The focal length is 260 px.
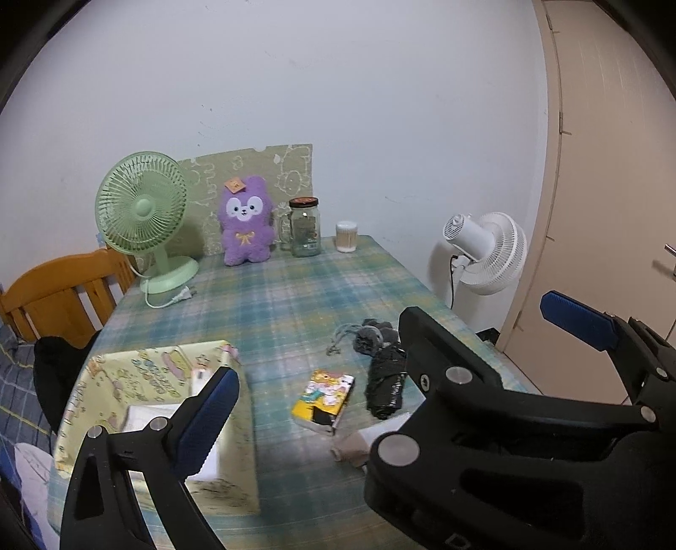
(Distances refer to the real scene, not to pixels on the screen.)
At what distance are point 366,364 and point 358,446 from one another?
0.134 metres

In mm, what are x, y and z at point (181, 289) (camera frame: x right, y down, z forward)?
(-367, -16, 519)

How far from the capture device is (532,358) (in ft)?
3.558

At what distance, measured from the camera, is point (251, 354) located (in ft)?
1.186

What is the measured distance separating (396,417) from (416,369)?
217 millimetres

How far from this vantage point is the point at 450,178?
773 millimetres

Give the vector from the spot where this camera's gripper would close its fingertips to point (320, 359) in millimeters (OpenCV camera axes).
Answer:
(-29, 53, 226)

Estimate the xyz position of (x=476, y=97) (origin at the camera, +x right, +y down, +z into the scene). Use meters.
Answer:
(0.480, -0.701, 0.625)

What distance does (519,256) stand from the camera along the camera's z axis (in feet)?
2.078

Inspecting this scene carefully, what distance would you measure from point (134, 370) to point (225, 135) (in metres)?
0.583

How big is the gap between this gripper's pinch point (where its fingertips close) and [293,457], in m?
0.175

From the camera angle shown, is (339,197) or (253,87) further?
(339,197)

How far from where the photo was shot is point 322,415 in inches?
10.01

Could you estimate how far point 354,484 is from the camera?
0.680 feet

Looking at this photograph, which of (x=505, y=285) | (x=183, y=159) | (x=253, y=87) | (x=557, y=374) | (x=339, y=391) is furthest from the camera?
(x=557, y=374)

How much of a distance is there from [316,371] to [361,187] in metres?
0.582

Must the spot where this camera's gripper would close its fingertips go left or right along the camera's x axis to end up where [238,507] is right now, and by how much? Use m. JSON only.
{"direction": "left", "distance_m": 0.082}

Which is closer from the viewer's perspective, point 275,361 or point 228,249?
point 275,361

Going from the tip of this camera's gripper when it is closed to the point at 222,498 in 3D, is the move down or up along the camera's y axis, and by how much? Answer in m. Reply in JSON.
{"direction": "down", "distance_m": 0.107}

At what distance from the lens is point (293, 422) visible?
0.271 metres

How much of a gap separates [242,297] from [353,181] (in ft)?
1.487

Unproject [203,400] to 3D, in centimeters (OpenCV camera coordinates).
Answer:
(-5.1, 3.9, 8.2)

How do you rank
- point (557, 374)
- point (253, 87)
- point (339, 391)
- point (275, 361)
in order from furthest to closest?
point (557, 374)
point (253, 87)
point (275, 361)
point (339, 391)

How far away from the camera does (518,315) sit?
1157 millimetres

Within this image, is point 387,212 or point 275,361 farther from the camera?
point 387,212

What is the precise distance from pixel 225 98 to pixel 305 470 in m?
0.762

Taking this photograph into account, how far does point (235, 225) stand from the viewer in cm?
57.2
